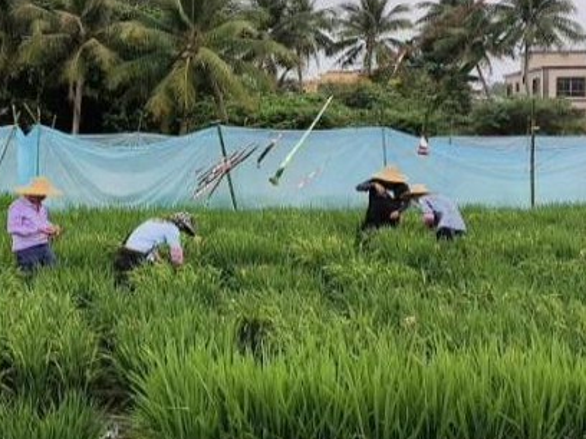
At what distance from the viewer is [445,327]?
4.12m

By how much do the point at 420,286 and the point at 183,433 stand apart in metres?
3.38

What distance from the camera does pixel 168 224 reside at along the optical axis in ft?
22.7

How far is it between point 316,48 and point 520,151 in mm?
35722

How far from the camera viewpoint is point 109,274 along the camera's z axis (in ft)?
20.3

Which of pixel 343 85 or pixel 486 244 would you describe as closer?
pixel 486 244

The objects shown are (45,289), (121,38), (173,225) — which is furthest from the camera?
(121,38)

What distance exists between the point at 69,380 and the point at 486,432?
73.9 inches

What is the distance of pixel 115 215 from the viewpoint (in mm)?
10195

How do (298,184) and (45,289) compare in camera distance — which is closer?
(45,289)

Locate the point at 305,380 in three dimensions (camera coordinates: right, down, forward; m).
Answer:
(0.04, 0.53, 2.83)

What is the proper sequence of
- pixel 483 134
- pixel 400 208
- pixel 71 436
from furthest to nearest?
pixel 483 134, pixel 400 208, pixel 71 436

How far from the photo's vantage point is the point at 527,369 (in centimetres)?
297

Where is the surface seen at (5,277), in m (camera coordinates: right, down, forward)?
(-2.08, 0.42, 6.07)

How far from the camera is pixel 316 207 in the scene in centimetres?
1354

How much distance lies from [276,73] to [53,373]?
42.8 m

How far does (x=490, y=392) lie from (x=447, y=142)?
43.3ft

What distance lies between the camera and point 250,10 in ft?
108

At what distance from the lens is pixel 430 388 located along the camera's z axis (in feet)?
9.34

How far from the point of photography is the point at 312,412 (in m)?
2.76

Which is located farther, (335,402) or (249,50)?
(249,50)

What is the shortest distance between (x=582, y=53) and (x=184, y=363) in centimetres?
7483

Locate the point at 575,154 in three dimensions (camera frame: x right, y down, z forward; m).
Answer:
(4.66, -1.07, 15.20)
